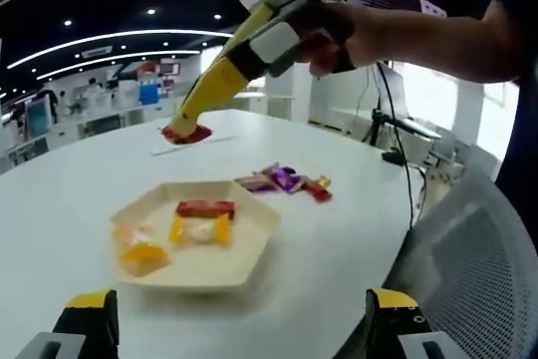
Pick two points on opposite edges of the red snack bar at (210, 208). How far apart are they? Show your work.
Physical size ≈ 8.4 cm
Edge pixels: (176, 207), (234, 210)
Apparent size = √((234 - 176)² + (210 - 207)²) = 58 px
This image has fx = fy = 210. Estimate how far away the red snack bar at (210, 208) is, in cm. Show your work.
Distance = focal length · physical size / apparent size = 210 · 8.4 / 58 = 30.4 cm
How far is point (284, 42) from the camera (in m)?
0.111
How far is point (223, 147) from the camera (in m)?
0.600
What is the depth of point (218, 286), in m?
0.182
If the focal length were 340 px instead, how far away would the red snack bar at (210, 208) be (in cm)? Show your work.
Distance = focal length · physical size / apparent size = 340 · 8.4 / 58 = 49.2 cm
